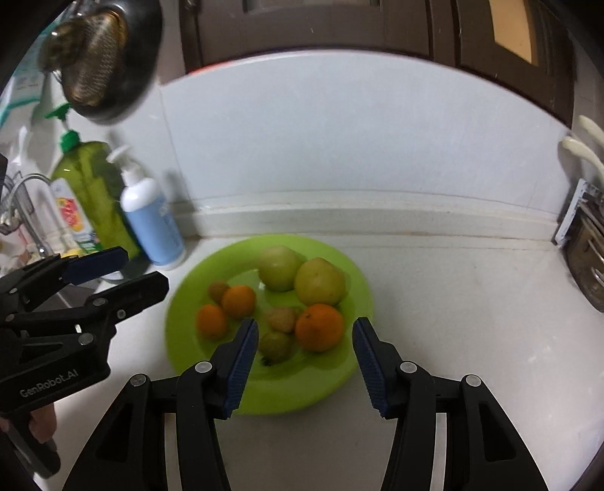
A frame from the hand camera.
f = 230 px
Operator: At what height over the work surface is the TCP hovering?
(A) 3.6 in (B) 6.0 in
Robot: (A)
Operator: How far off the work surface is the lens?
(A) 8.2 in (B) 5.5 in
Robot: (A)
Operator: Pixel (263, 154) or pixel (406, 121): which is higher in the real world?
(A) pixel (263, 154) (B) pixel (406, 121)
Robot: (B)
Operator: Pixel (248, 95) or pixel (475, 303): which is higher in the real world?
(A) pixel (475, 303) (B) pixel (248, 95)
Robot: (B)
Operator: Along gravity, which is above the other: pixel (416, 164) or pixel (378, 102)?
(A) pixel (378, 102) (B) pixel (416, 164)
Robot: (A)
